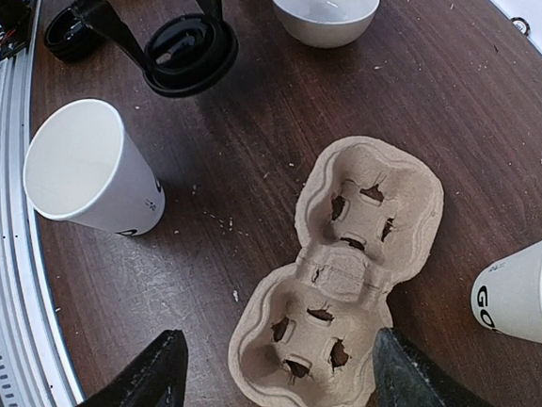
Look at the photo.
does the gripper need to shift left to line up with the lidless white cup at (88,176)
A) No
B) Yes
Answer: B) Yes
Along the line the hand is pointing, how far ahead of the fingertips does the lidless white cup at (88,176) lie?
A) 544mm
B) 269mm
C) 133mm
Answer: C) 133mm
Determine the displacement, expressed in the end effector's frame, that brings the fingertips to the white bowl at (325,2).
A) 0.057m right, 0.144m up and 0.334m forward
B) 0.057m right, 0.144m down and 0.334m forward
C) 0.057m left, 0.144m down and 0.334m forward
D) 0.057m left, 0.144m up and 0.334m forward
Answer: A) 0.057m right, 0.144m up and 0.334m forward
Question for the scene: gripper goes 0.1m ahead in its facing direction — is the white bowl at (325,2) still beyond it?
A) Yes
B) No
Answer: A) Yes
